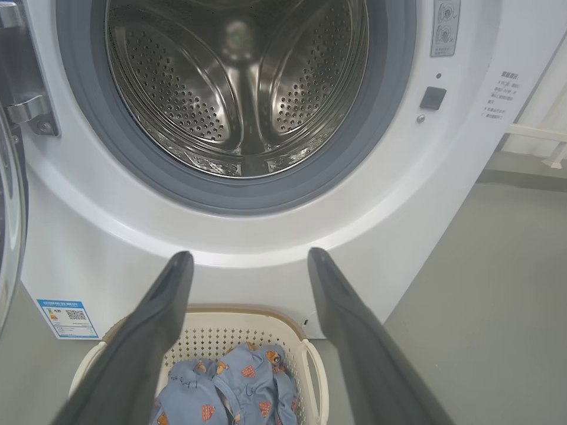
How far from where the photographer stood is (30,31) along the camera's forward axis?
214 mm

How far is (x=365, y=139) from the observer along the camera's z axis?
1.105 feet

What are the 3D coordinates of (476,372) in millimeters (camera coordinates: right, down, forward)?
(367, 305, 584)

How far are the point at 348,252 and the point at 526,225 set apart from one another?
1014 mm

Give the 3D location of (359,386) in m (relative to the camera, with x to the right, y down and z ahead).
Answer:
(0.018, 0.041, 0.070)

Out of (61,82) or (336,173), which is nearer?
(61,82)

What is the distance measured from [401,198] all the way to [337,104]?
14.0 cm

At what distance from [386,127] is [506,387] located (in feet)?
1.86

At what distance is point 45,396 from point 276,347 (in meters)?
0.36

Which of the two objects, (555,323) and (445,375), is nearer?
(445,375)

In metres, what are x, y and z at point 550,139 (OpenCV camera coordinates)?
(1.158, -0.320, 1.321)

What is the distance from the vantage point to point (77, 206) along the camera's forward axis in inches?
12.44

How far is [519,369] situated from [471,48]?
2.067 feet

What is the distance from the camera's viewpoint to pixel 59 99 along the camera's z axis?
25.5 centimetres

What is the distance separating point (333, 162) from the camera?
351mm

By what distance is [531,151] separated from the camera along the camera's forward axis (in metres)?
1.47

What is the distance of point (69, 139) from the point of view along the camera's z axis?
280 millimetres

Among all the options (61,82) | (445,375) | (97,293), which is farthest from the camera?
(445,375)

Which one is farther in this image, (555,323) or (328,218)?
(555,323)

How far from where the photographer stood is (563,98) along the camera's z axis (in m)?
1.20

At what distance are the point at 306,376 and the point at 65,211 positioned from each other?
36.9 centimetres

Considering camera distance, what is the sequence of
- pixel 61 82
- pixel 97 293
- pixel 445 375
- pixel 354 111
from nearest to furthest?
1. pixel 61 82
2. pixel 354 111
3. pixel 97 293
4. pixel 445 375

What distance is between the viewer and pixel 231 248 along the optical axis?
16.00 inches
